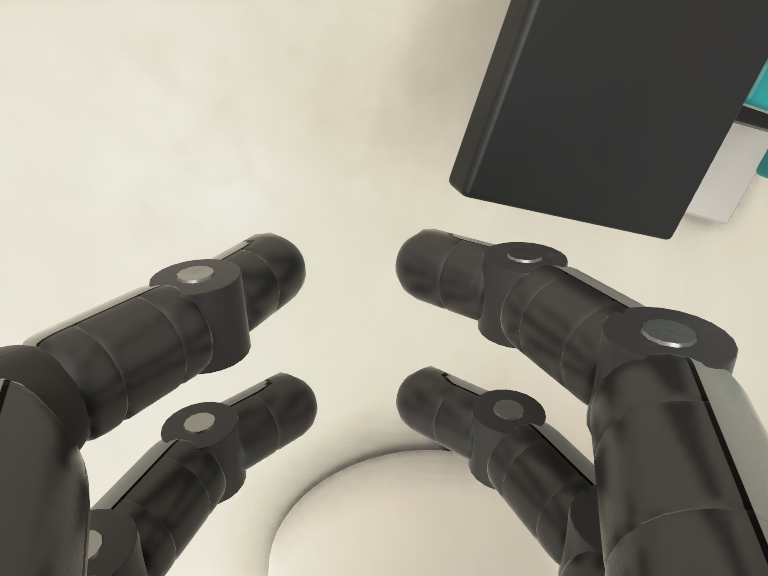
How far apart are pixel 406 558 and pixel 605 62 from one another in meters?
0.240

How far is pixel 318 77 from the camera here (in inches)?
9.84

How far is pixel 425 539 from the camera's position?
0.289 metres

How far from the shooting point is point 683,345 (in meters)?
0.077

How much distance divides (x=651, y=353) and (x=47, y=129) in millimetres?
262

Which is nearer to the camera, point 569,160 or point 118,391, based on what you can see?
point 118,391

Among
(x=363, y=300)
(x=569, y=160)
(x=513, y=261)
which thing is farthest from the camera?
(x=363, y=300)

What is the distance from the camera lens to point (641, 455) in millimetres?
61

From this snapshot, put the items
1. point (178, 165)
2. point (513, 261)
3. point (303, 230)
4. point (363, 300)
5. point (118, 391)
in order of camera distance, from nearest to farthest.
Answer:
point (118, 391) < point (513, 261) < point (178, 165) < point (303, 230) < point (363, 300)

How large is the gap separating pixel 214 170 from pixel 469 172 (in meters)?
0.157

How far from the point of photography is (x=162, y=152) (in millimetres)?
257

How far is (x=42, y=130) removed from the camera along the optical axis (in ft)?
0.809

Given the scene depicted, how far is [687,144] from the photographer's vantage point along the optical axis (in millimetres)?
158

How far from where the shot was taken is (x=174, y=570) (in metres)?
0.377

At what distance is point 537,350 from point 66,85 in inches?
9.31

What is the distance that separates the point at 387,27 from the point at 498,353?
0.604 ft

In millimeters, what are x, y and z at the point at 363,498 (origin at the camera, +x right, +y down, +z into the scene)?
(-12, 119, 321)

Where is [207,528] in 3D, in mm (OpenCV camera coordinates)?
(-113, 154, 363)

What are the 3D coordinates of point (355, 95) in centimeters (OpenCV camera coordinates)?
(-1.3, -8.7, 25.5)

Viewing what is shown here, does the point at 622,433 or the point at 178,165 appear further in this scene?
the point at 178,165

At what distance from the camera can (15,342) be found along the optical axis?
29.0cm

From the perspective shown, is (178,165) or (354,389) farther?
(354,389)

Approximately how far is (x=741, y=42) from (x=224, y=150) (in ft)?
0.658
